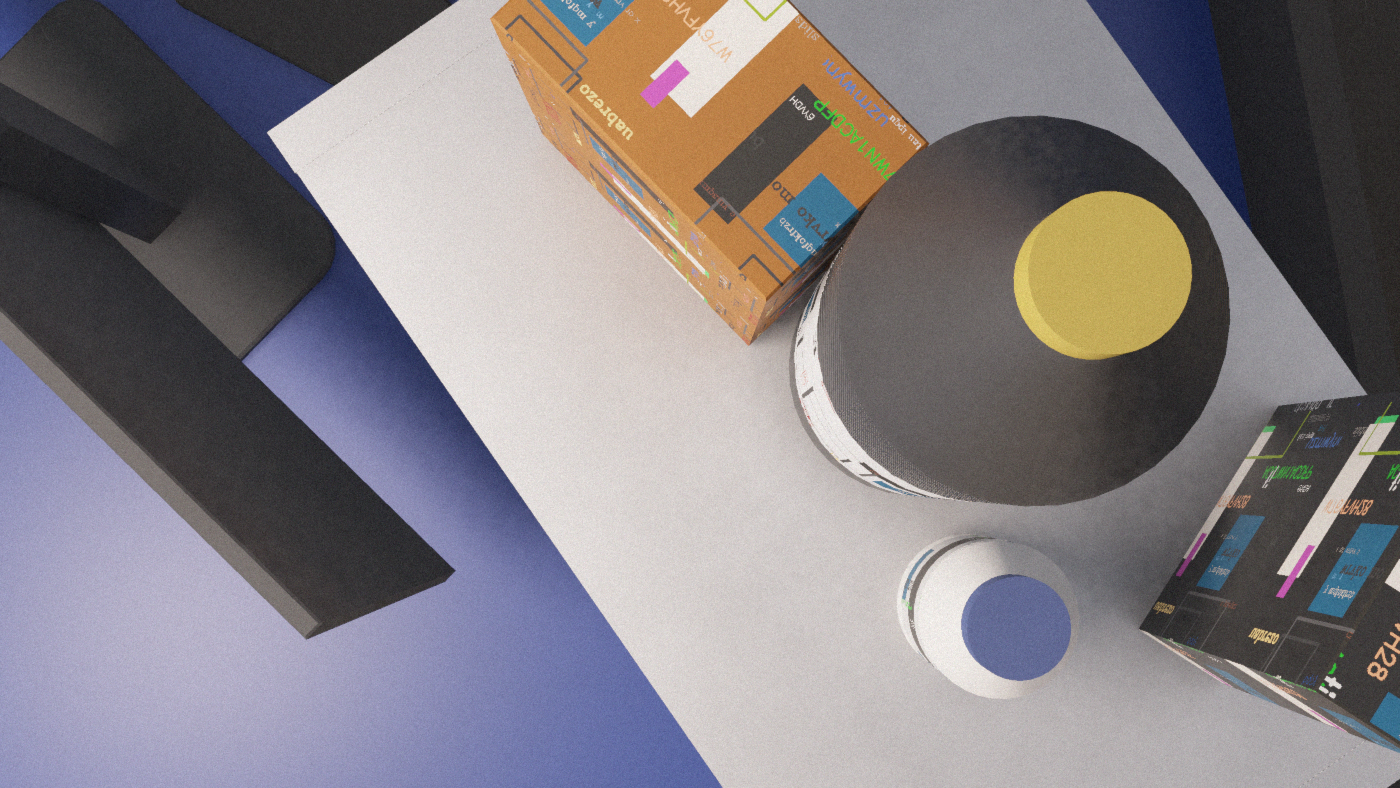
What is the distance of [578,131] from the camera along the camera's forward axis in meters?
0.54

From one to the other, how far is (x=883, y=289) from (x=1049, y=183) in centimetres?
4.4

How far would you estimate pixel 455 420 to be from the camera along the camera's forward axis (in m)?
1.09

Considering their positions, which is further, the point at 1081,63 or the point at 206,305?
the point at 206,305

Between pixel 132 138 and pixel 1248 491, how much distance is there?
704mm

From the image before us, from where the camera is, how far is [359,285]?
3.585 ft

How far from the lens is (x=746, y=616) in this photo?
0.66 metres

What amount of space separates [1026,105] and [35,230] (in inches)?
17.11

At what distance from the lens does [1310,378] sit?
65.9 cm

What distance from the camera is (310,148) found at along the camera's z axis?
0.66 meters

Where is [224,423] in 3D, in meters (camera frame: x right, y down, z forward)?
(-0.201, 0.012, 0.806)

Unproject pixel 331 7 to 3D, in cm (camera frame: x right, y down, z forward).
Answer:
(-21.1, -22.2, 109.1)

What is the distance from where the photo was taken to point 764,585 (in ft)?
2.15

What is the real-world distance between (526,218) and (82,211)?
0.39 metres

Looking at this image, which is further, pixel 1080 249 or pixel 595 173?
pixel 595 173

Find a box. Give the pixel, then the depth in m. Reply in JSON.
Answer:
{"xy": [712, 135], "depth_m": 0.493}

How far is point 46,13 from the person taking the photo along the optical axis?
1090 mm

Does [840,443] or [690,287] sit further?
[690,287]
